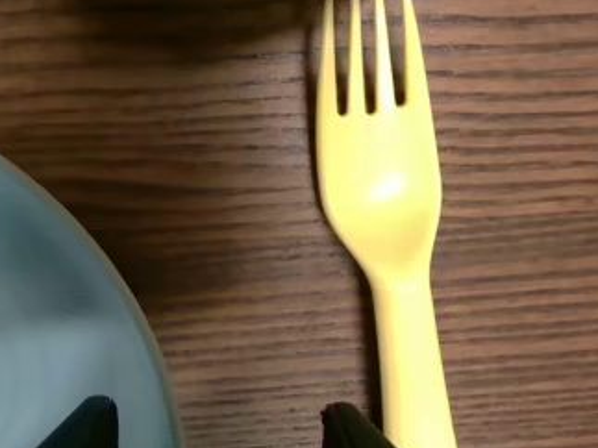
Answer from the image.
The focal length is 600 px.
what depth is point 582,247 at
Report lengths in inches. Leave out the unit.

5.6

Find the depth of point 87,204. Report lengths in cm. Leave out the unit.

12.5

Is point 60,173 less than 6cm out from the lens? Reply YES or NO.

NO

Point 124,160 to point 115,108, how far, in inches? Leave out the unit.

0.4

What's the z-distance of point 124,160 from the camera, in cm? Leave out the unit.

12.5

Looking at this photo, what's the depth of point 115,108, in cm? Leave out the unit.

12.4

